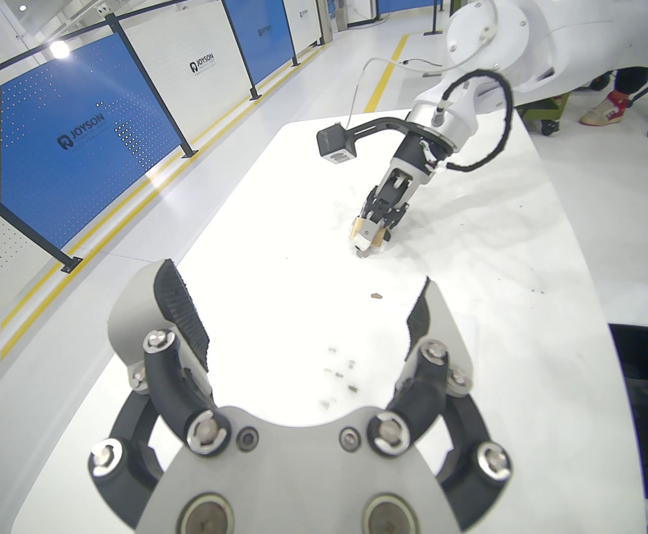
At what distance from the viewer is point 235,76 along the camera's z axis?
2.706 metres

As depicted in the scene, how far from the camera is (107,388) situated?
12.35 inches

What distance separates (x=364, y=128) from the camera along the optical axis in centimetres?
28.6

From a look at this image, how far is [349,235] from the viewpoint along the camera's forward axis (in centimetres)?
38.5

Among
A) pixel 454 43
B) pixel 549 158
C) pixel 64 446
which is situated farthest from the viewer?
pixel 549 158

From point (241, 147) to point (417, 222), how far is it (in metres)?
2.295

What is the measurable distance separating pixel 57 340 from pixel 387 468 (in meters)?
1.923

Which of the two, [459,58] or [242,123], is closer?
[459,58]

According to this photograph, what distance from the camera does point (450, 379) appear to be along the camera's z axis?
7.9 cm

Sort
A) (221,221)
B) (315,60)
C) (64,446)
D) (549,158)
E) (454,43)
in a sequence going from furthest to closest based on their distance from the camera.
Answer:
(315,60), (549,158), (221,221), (64,446), (454,43)

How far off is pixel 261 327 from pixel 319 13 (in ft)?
18.472

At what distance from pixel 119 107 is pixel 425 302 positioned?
255.0 centimetres

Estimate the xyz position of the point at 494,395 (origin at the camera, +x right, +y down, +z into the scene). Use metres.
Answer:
(0.176, 0.117, 0.215)

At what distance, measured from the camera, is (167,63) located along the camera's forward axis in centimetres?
198.5

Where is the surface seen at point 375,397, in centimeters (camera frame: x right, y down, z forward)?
(6.9, 12.8, 23.8)

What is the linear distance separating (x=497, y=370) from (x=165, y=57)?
116.59 inches

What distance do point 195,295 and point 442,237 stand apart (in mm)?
382

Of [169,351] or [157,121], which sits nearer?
[169,351]

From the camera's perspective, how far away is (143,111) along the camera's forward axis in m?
1.910

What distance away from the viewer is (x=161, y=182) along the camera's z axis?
216.0cm

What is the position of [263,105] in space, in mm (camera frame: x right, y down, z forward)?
(-515, -1975, 2848)

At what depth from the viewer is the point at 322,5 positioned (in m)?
3.709

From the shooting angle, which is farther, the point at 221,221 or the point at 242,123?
the point at 242,123
